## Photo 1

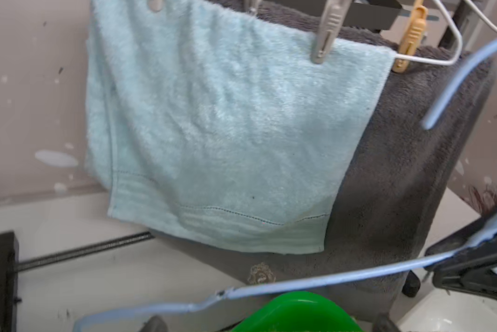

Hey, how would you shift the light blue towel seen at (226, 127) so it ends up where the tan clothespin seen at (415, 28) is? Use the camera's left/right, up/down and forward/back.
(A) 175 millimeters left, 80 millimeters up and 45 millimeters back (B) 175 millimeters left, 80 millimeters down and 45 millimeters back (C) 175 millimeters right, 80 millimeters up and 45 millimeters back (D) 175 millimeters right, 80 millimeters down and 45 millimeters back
C
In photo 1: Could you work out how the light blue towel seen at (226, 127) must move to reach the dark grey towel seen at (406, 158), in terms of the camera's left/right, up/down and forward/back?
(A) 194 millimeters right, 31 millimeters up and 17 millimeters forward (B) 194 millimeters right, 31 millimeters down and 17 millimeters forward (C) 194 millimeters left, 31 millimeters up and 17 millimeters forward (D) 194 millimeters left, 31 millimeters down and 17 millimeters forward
B
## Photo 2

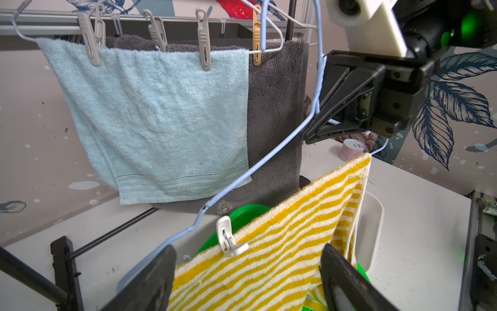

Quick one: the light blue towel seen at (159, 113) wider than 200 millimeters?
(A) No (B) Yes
B
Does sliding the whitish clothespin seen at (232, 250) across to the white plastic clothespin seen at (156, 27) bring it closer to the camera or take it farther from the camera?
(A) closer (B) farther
B
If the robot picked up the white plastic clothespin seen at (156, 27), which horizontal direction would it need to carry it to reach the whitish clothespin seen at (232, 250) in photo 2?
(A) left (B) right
B
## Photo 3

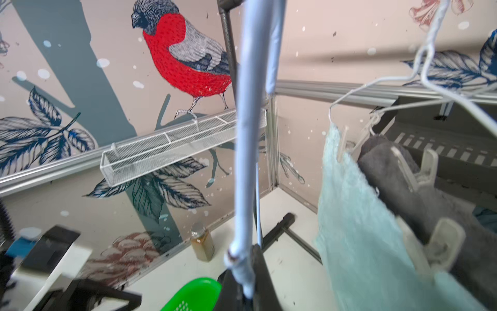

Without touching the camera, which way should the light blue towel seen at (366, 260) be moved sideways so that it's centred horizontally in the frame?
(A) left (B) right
A
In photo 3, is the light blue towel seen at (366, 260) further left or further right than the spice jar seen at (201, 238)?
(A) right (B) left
A
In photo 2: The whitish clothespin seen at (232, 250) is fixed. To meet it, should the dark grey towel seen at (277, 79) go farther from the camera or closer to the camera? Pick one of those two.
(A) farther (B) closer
B
